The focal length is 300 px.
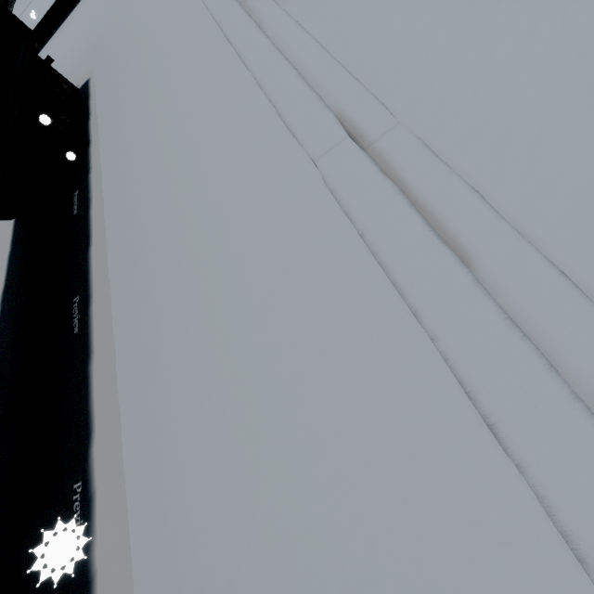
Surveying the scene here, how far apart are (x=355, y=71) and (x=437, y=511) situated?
3.54m

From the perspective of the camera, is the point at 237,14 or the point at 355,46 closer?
the point at 355,46

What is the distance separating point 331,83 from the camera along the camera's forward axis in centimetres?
288

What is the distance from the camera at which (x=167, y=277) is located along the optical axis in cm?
284

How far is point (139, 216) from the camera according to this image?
3434mm

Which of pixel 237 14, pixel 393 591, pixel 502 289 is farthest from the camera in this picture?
pixel 237 14

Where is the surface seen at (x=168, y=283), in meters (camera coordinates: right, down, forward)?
(-1.22, -0.13, 2.81)

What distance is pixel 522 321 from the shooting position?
5.26 feet

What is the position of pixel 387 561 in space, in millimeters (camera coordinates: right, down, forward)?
(432, 1261, 1418)

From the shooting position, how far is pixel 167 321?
8.75 feet

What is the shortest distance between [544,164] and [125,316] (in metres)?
3.61

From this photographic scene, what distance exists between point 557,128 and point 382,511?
250 cm

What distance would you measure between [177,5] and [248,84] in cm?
343

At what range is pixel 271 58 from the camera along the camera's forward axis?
308 centimetres

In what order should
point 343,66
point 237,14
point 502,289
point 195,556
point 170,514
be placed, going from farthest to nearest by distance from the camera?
point 237,14 > point 343,66 > point 170,514 > point 195,556 > point 502,289

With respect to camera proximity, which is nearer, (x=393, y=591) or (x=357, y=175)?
(x=393, y=591)

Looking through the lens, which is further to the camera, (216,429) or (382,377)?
(216,429)

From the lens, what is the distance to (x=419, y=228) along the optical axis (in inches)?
70.9

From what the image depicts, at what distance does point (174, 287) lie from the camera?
2750 mm

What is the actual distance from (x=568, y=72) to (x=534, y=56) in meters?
0.28

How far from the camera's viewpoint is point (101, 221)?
4879 millimetres

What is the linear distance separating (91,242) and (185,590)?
15.8ft

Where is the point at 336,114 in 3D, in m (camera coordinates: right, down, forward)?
(0.36, -1.67, 2.71)
